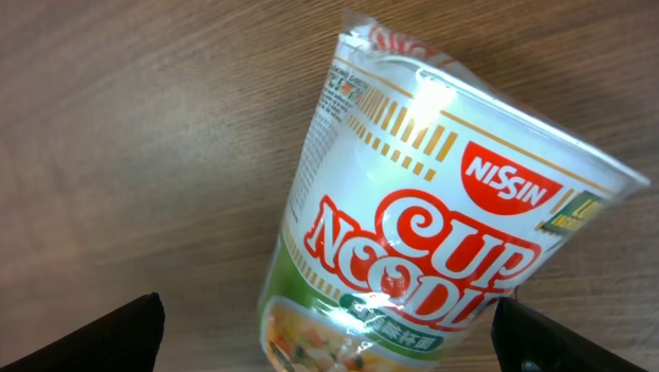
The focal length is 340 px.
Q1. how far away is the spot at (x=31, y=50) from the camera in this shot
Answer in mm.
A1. about 224 millimeters

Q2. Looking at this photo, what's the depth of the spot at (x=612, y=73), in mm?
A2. about 136 millimeters

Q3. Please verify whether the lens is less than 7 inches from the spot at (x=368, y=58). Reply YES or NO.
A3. YES

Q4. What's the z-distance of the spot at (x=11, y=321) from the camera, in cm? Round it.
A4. about 25 centimeters

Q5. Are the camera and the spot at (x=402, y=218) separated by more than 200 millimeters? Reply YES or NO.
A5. NO

